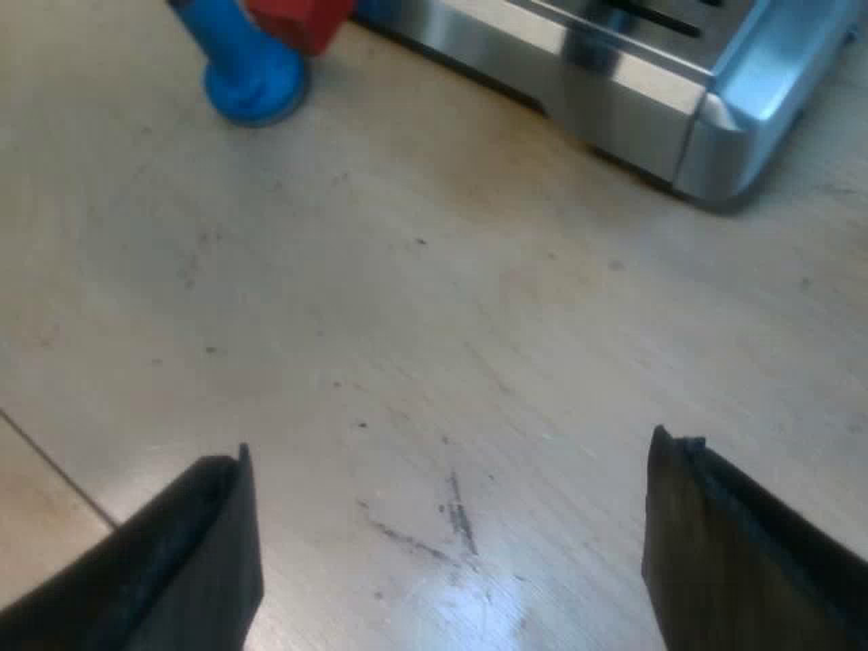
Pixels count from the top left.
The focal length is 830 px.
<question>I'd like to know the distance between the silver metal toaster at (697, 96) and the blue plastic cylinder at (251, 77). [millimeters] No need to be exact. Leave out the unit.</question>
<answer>203</answer>
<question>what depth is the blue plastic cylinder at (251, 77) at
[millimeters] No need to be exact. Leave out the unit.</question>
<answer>384</answer>
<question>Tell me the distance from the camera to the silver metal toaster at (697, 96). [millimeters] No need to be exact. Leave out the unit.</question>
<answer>295</answer>
